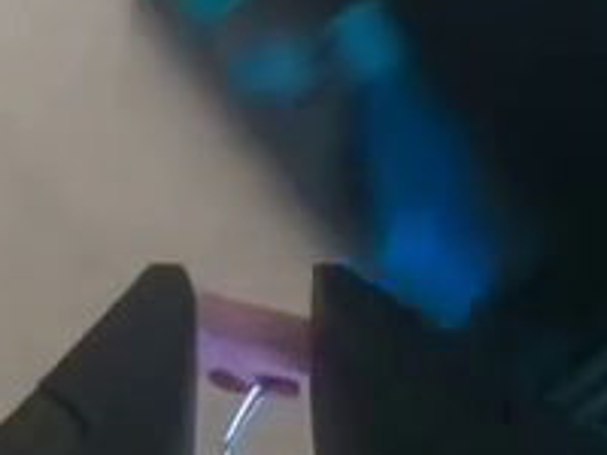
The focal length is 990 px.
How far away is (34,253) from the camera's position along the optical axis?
19.0 centimetres

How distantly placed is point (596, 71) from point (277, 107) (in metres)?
0.05

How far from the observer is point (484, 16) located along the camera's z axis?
170 mm

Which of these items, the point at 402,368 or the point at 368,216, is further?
the point at 368,216

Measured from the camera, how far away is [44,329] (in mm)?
190

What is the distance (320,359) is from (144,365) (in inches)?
0.92

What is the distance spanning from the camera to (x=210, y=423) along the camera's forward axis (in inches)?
7.60

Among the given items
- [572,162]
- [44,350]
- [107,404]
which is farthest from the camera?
[44,350]

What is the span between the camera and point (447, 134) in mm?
170

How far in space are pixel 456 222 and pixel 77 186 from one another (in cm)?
7.5

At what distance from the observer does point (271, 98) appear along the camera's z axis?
179mm

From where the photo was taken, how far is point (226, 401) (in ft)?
0.64

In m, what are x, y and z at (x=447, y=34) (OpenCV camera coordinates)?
(0.024, -0.033, 0.171)

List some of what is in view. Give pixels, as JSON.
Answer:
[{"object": "small pink clip", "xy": [253, 344]}]

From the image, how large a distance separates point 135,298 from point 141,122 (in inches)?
4.30

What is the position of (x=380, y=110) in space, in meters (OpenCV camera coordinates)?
(0.013, -0.020, 0.171)

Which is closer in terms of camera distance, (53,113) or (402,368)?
(402,368)

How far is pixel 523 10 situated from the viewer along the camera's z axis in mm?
169
